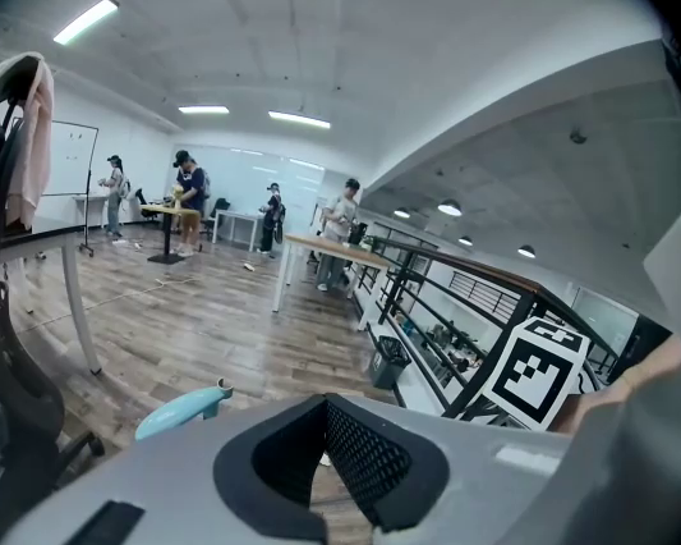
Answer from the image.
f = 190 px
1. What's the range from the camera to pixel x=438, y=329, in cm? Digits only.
718.8
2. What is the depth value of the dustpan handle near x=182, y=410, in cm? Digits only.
13.1
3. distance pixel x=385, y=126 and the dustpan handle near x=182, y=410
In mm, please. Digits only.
5552
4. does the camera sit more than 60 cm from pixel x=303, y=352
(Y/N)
Y
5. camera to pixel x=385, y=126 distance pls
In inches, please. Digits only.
161.9
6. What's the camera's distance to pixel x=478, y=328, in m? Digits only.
6.519
